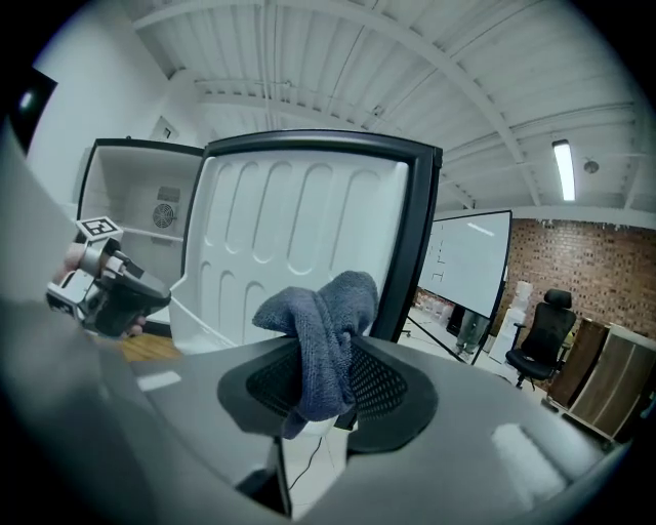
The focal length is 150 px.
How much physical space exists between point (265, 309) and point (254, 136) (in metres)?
0.260

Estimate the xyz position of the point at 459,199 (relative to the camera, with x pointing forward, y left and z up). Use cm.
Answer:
(258.8, -269.8, 126.2)

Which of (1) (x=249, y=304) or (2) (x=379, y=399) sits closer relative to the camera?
(2) (x=379, y=399)

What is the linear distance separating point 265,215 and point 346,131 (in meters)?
0.159

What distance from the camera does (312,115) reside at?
1.731 meters

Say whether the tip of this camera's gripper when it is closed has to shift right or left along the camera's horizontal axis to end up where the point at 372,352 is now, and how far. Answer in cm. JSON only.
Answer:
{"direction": "right", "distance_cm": 3.0}

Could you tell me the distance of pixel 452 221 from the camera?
148.3cm

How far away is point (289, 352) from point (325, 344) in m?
0.022

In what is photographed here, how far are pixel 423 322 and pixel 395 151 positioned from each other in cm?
371.8

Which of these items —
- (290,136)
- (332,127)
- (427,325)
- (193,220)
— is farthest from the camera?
(427,325)

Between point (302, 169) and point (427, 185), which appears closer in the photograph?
point (427, 185)

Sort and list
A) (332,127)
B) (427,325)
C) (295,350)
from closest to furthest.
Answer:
1. (295,350)
2. (332,127)
3. (427,325)

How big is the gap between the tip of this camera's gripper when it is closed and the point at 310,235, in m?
0.124

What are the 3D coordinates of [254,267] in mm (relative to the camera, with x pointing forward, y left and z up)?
(216, 114, -12)

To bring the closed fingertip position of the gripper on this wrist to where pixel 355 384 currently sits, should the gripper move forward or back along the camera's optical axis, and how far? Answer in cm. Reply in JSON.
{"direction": "back", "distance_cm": 2.3}

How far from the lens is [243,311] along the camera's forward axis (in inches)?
8.90

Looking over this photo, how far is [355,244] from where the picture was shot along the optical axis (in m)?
0.184

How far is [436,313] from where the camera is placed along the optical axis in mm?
3050

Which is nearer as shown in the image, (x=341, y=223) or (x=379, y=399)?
(x=379, y=399)

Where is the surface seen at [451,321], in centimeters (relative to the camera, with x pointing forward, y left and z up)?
(253.1, -241.1, -125.0)

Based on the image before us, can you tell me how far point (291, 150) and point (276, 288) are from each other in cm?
20.1

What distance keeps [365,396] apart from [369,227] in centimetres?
16.1

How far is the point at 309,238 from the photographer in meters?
0.196

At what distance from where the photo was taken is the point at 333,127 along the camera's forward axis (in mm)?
1847

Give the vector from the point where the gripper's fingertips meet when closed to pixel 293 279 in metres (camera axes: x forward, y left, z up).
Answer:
(0.097, 0.044, 0.026)

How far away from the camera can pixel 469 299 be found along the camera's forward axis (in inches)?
43.33

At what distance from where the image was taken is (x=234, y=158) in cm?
21.7
